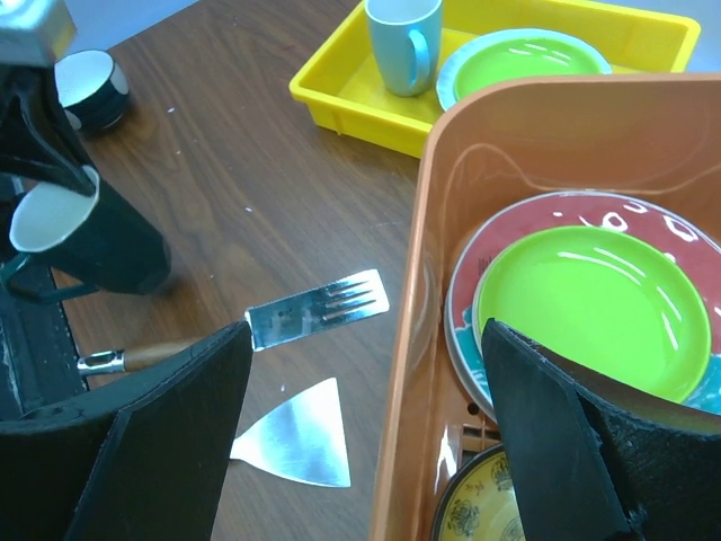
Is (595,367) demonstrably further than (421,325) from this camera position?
Yes

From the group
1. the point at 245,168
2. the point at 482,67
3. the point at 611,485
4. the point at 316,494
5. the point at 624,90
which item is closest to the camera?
the point at 611,485

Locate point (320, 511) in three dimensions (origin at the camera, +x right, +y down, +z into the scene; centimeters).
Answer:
(-3.9, 18.4, 34.8)

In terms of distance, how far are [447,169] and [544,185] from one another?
10.9 centimetres

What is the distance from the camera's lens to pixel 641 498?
63 mm

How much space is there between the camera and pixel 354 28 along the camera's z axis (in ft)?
1.777

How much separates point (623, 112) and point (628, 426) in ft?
0.995

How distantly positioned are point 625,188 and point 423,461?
10.67 inches

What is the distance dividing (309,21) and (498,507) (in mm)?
666

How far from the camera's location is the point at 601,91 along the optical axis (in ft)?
0.953

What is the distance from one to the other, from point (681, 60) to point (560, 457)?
49.3 cm

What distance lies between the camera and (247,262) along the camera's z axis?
1.539ft

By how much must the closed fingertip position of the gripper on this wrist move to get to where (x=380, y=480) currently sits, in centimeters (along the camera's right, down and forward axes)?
(0.6, 7.4, 4.9)

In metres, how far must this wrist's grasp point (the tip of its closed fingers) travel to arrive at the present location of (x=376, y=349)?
0.257

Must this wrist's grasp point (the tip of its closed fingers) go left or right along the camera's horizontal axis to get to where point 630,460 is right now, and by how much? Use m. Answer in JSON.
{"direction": "right", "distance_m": 0.040}

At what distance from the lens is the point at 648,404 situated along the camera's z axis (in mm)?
78

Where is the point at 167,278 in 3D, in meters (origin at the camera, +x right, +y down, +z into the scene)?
(-0.218, 0.002, 0.475)

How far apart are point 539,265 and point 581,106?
0.383 feet

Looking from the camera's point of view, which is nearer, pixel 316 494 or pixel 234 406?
pixel 234 406

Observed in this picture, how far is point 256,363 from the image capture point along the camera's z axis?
1.359 ft

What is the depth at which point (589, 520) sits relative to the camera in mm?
78

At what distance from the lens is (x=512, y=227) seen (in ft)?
1.193

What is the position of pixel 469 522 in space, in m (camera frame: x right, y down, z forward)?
(0.067, 0.165, 0.296)

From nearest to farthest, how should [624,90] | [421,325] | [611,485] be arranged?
[611,485] → [421,325] → [624,90]

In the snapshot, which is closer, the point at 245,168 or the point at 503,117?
the point at 503,117

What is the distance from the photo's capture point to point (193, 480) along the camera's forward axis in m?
0.100

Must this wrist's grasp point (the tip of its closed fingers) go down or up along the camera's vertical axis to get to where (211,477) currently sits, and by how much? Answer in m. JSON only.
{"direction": "down", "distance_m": 0.033}
